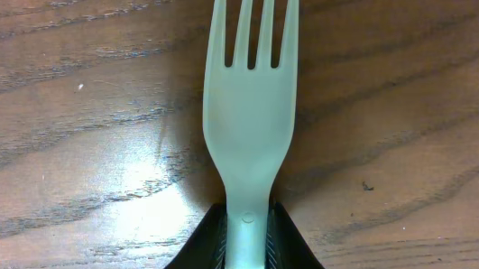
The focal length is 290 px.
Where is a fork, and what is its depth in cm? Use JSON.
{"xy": [248, 95], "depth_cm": 8.3}
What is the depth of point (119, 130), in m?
0.088
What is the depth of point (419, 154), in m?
0.089
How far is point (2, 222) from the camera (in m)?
0.099
